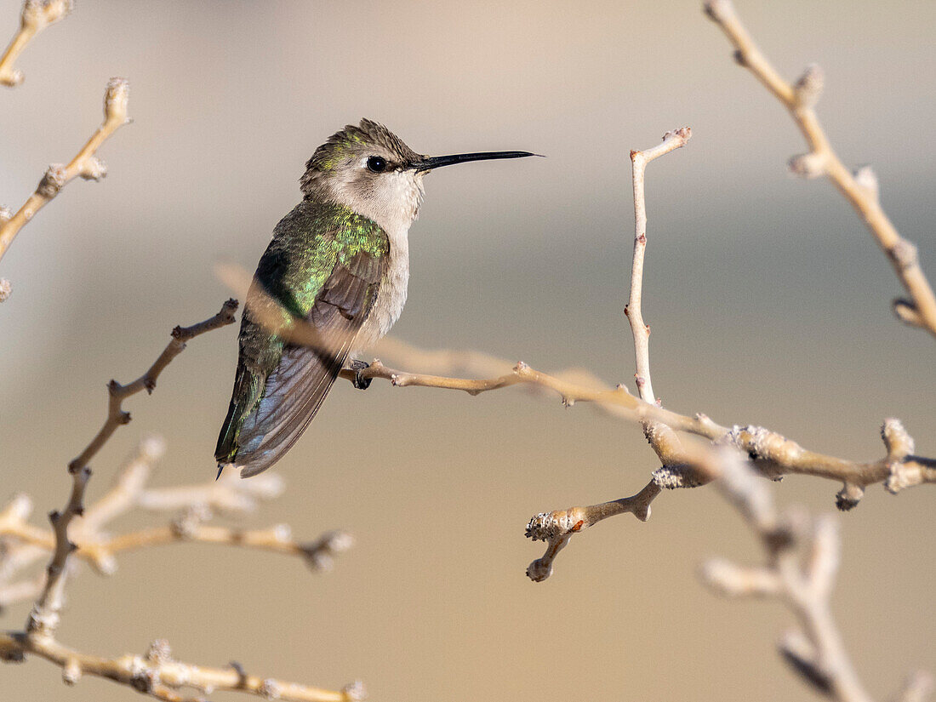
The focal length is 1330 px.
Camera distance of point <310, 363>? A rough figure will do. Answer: around 19 centimeters
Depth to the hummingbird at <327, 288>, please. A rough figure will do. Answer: around 20 centimeters
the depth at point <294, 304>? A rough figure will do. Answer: around 19 centimeters
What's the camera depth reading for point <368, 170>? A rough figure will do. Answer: around 21 centimeters
